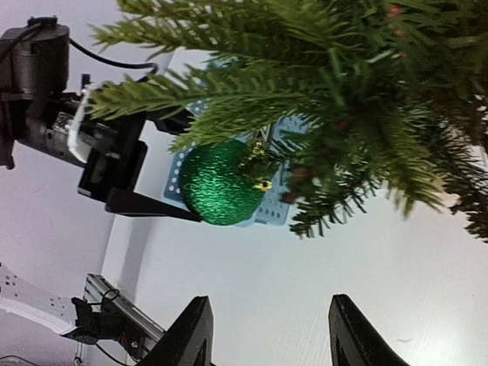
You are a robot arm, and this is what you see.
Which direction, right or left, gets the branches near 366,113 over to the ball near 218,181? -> left
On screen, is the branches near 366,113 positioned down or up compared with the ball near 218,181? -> up
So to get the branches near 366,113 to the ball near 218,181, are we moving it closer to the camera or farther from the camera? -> farther
